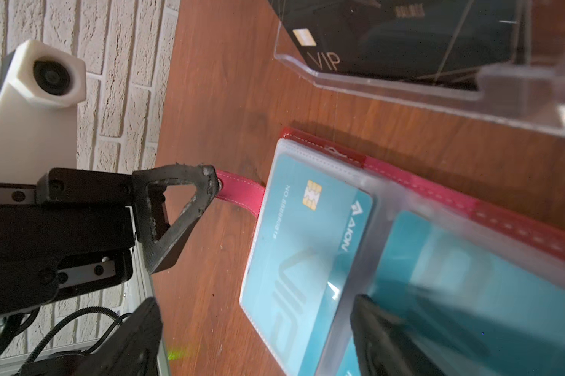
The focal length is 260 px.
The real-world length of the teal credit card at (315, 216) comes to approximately 8 cm.
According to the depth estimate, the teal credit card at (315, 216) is 11 cm from the camera.
